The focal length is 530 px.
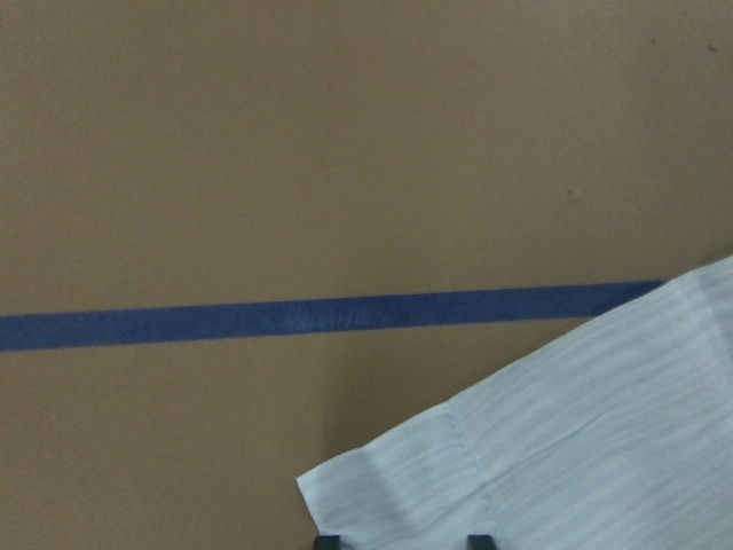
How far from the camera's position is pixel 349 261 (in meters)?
0.158

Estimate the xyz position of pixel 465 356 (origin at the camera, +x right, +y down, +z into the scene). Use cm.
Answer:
(3.0, 2.4, 16.0)

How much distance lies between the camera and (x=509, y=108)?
166 millimetres

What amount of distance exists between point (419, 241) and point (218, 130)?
2.69 inches

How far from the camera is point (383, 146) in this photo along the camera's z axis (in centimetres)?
16.2

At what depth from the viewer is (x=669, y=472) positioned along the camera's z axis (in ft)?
0.525

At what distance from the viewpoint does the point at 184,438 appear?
5.94 inches

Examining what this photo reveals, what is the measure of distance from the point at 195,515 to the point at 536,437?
0.331ft

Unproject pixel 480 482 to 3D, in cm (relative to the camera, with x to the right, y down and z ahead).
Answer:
(3.3, 6.0, 15.5)

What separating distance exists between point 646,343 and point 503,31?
0.350ft

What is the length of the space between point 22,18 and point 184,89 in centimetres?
5.1

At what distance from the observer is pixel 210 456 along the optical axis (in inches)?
5.95

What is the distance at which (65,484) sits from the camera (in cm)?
14.7

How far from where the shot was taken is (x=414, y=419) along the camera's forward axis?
0.156 m

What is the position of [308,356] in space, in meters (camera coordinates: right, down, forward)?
(-0.017, 0.023, 0.156)

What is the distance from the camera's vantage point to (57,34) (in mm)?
156

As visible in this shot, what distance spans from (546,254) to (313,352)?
7.7cm

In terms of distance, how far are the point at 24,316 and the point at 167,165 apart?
5.8cm
